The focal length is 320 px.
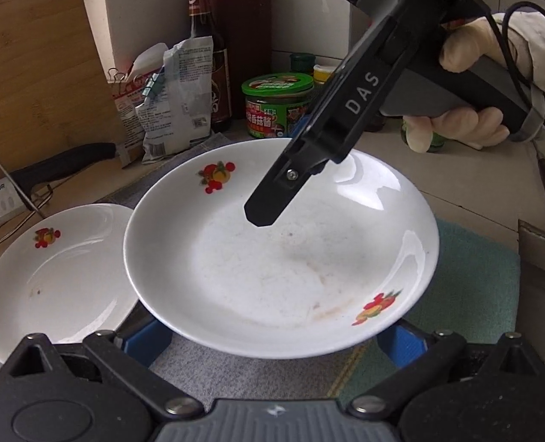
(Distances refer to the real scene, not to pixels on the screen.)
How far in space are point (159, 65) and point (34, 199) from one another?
256 millimetres

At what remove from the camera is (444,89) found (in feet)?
0.507

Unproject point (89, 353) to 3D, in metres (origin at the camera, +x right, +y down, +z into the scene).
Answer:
(-0.056, 0.039, 0.079)

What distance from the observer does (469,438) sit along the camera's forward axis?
40mm

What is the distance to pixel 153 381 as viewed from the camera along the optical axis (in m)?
0.068

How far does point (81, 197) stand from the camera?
1.178 feet

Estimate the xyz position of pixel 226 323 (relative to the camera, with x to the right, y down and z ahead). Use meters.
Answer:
(-0.021, 0.046, 0.138)

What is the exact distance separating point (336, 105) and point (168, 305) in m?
0.108

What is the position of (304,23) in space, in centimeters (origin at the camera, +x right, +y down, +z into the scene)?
(5.2, -32.8, 45.4)

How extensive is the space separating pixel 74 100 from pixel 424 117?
13.99 inches

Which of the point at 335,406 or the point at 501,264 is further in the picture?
the point at 501,264

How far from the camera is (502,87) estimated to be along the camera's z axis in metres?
0.150

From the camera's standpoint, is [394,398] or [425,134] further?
[425,134]

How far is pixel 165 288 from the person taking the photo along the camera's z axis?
5.76 inches

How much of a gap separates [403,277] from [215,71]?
0.392 m

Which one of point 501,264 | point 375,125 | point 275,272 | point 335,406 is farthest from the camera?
point 375,125

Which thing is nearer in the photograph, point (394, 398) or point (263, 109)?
point (394, 398)

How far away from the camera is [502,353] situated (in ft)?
0.228

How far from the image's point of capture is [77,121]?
1.009 feet

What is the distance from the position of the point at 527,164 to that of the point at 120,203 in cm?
63.7

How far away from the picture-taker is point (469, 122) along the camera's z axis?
0.513 ft

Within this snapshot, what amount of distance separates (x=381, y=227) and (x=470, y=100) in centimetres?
9.9

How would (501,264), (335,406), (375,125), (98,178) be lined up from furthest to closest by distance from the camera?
(375,125)
(98,178)
(501,264)
(335,406)
